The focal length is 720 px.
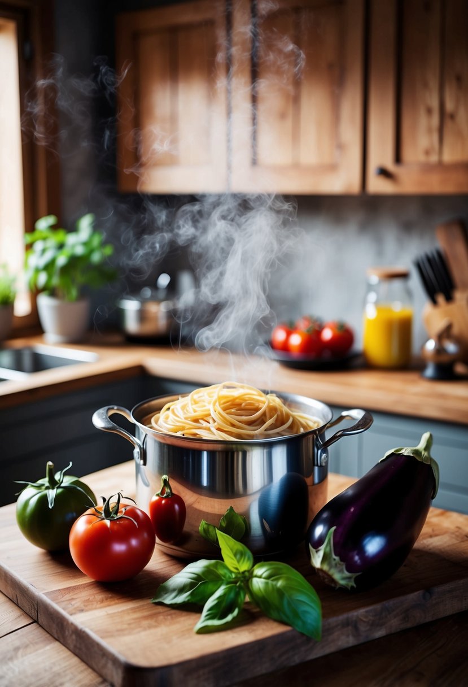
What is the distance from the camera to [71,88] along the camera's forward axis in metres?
3.10

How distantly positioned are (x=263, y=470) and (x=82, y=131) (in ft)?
8.23

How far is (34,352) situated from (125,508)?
1.94 m

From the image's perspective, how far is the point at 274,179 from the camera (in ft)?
8.42

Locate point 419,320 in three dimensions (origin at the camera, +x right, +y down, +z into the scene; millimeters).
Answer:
(716, -90, 2781)

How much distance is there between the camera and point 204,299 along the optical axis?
317cm

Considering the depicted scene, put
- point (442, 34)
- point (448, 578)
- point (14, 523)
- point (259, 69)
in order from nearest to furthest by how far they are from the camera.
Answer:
point (448, 578) < point (14, 523) < point (442, 34) < point (259, 69)

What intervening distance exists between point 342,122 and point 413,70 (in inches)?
10.9

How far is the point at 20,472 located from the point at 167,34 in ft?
5.66

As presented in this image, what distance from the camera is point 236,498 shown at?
1037 mm

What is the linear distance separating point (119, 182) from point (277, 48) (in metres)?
0.90

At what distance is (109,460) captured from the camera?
2.64 m

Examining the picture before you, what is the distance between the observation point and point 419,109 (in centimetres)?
224

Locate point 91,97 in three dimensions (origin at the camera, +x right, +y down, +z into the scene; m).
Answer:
(-0.63, -1.08, 3.17)

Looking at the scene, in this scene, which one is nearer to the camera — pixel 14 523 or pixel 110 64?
pixel 14 523

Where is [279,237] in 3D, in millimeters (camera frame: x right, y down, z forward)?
(190, -447, 3031)

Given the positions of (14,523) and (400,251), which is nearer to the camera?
(14,523)

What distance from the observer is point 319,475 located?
3.73 feet

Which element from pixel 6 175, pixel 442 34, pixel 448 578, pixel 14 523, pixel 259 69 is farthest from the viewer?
pixel 6 175

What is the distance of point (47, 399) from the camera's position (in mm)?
2363

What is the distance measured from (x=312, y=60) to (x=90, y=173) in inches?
48.8

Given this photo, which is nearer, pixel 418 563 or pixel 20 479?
pixel 418 563

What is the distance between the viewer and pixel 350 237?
289 centimetres
